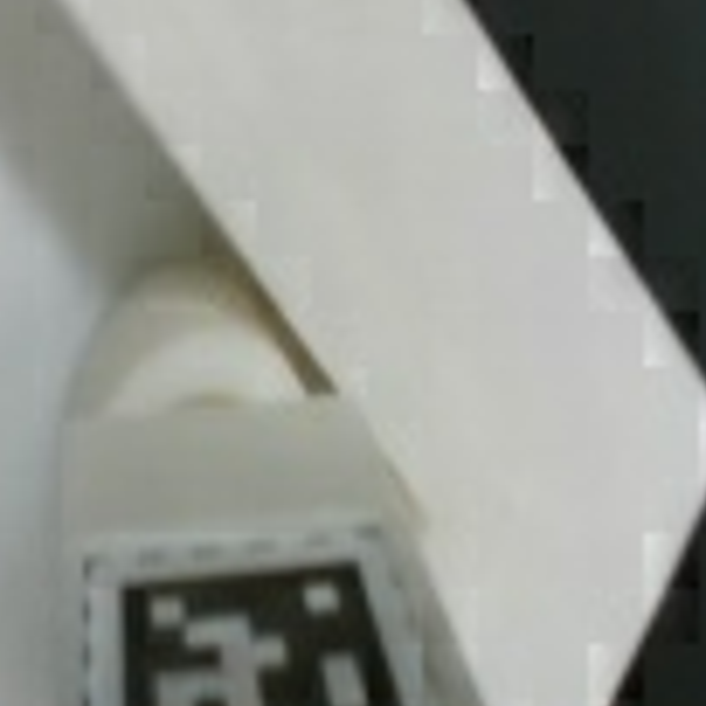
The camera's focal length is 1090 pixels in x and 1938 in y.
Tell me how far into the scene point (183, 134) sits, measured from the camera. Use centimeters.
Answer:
11.7
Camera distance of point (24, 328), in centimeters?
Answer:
14.2
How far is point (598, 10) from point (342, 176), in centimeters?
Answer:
5.1
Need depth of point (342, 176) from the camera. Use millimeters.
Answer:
122
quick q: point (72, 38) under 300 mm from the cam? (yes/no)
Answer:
yes
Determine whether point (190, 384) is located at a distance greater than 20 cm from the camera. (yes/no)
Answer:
no
